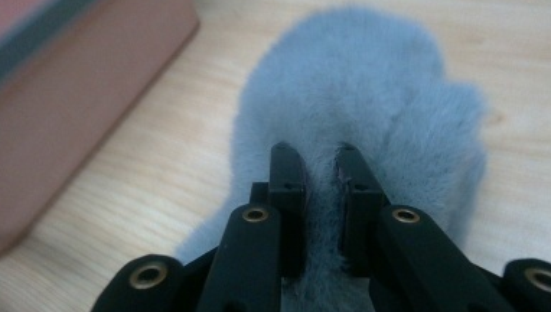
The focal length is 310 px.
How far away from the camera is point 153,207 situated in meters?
0.189

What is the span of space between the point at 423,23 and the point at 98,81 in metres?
0.232

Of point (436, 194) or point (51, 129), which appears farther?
point (51, 129)

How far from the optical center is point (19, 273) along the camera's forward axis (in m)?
0.182

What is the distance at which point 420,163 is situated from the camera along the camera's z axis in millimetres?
106

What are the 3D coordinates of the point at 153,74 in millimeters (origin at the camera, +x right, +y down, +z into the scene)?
(-96, -64, 248)

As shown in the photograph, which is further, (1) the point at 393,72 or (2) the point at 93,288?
(2) the point at 93,288

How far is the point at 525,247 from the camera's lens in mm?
138

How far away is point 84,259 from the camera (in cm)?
17.9

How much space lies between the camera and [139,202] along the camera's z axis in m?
0.193

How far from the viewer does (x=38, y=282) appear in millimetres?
177

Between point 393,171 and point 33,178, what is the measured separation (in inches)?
8.01

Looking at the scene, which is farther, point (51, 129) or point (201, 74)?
point (201, 74)

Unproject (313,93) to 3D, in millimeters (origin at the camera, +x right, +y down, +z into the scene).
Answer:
(13, -21, 103)

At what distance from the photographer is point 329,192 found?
9.3cm

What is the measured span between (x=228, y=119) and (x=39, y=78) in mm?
108

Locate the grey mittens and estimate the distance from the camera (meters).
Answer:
(358,110), 0.108 meters
